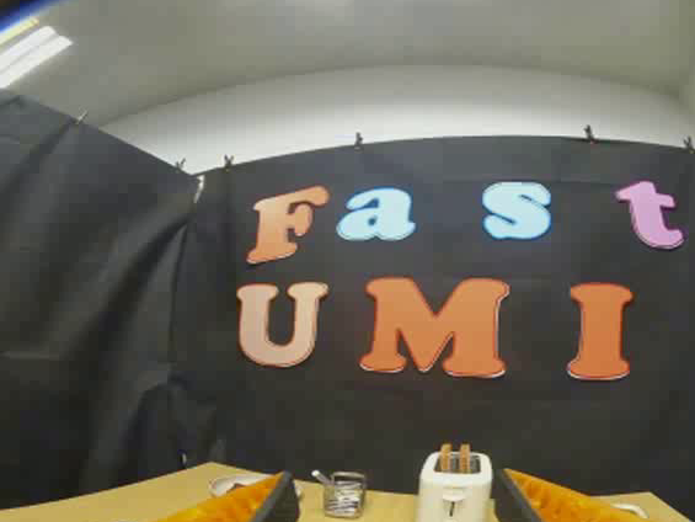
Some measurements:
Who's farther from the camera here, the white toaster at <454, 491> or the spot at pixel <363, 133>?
The spot at pixel <363, 133>
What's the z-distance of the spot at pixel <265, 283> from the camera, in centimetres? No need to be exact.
Approx. 131 cm
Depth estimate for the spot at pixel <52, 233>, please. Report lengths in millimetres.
Approx. 1046 mm
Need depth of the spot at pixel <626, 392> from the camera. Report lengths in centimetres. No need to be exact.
Approx. 76 cm
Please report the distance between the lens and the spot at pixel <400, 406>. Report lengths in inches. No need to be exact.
Approx. 39 in
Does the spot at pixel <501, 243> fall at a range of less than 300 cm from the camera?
Yes
